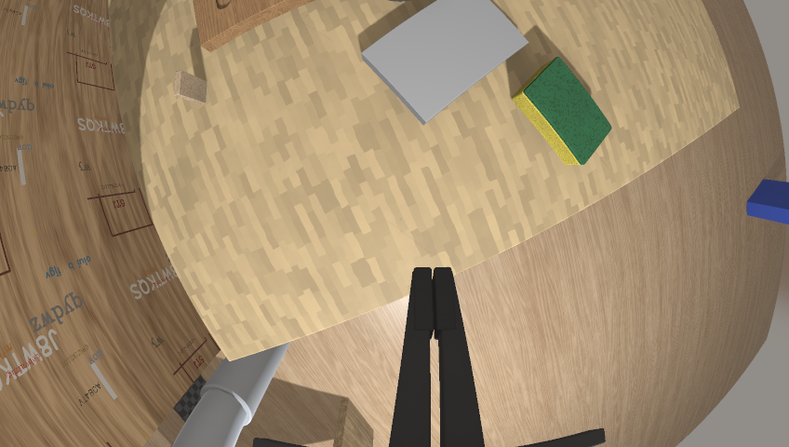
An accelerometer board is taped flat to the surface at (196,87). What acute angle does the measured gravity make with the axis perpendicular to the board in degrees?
90°
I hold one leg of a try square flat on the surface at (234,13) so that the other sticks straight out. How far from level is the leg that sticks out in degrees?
90°
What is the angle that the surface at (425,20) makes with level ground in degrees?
0°
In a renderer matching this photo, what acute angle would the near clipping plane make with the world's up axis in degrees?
80°
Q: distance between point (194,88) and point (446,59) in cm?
27.8 cm
